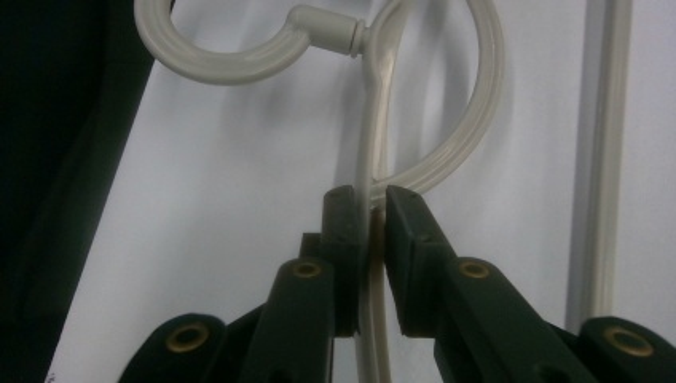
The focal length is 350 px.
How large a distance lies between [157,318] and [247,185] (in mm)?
61

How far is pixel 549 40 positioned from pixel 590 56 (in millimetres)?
18

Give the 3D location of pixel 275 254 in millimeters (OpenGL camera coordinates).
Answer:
(-24, -24, -134)

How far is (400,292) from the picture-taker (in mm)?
80

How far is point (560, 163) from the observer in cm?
13.8

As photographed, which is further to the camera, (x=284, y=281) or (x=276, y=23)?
(x=276, y=23)

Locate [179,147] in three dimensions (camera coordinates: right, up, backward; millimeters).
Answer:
(-68, 20, -150)

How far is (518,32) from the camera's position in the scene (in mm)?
155

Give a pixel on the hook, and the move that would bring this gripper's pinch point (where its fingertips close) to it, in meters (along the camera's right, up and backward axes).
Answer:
[231,64], offset (-0.039, 0.045, 0.014)

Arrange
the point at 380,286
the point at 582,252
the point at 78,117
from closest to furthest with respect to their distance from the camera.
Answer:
1. the point at 380,286
2. the point at 582,252
3. the point at 78,117

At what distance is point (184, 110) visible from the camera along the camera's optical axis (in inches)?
6.08

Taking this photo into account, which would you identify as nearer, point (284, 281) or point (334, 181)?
point (284, 281)

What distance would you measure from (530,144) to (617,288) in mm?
60

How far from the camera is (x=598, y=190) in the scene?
0.133 metres

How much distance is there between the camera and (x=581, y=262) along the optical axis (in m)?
0.127

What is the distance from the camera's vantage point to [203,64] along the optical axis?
0.323 ft

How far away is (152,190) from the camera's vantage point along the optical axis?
0.145 meters

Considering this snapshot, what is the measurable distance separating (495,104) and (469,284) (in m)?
0.084
